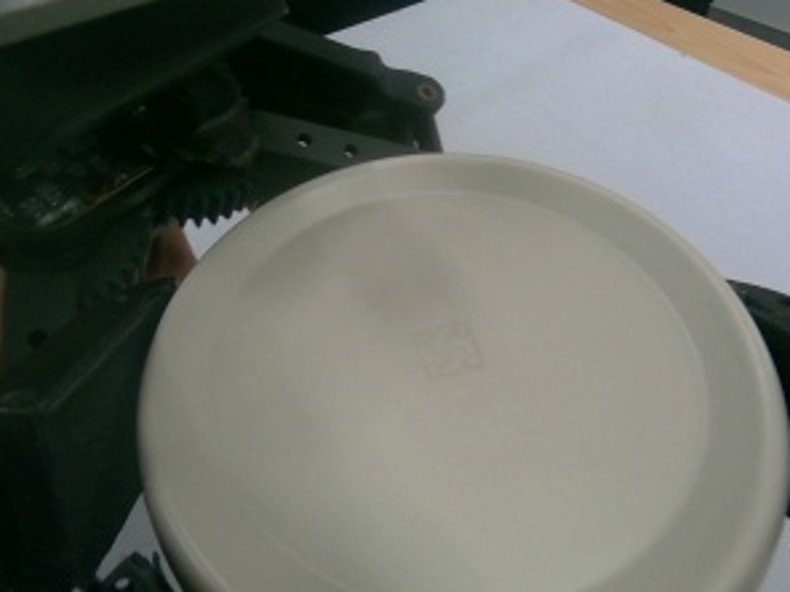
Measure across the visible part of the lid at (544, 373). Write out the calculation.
Real size ≈ 7.4 cm
Edges: (148, 373), (772, 373)
Apparent size = 772 - 148 = 624 px
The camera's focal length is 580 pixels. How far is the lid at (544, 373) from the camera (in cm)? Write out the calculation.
Distance = focal length · real size / apparent size = 580 · 7.4 / 624 = 6.9 cm
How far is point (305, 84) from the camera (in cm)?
12.3
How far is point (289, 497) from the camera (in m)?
0.06
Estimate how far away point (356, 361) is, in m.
0.07
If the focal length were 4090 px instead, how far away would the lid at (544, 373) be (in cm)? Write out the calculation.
Distance = focal length · real size / apparent size = 4090 · 7.4 / 624 = 48.5 cm
